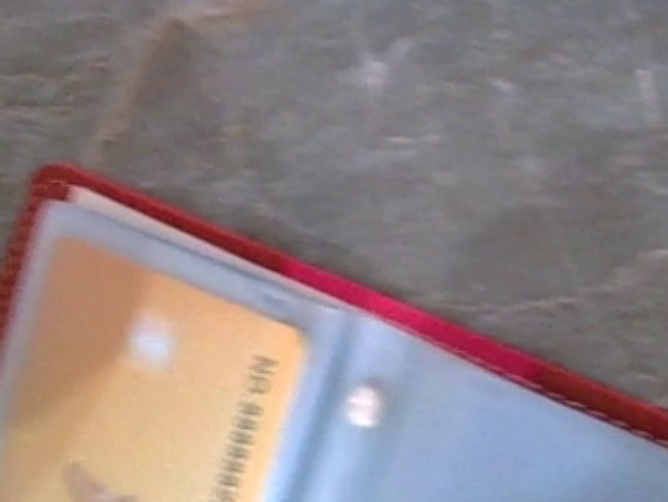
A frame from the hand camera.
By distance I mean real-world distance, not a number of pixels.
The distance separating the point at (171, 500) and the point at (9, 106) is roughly 9.1 cm.
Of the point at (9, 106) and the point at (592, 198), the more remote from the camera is the point at (9, 106).
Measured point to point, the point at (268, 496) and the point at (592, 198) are 6.3 cm apart.
